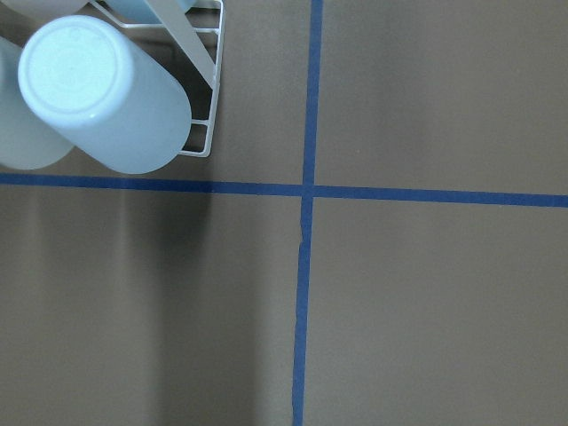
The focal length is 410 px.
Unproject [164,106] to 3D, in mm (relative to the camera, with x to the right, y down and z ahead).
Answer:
(-69, -60, 234)

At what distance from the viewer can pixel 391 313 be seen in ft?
1.119

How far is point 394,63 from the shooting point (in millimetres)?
345

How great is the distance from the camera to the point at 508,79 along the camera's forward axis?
340 millimetres

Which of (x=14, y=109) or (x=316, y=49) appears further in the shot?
(x=316, y=49)

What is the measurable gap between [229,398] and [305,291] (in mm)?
111

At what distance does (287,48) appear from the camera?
13.78 inches

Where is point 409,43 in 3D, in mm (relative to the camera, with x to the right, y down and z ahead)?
(105, -142, 345)

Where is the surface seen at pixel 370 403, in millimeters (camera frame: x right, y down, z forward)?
(71, 159, 340)

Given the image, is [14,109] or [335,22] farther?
[335,22]

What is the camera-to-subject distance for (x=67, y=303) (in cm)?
35.6

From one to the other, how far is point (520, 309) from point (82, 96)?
349 millimetres

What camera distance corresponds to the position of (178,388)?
0.349 meters

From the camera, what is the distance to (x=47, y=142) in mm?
258

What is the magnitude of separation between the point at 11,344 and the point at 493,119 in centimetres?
45.6

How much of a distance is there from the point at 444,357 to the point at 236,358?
0.566 ft

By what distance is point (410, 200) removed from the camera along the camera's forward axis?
342 millimetres

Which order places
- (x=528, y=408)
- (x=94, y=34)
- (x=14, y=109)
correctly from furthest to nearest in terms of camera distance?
(x=528, y=408) > (x=14, y=109) > (x=94, y=34)

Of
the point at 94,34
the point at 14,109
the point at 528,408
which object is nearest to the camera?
the point at 94,34

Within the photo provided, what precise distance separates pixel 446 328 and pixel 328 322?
0.318 ft

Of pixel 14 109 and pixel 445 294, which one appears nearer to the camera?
pixel 14 109

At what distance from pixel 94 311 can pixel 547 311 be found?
0.379 meters

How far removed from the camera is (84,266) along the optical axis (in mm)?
356
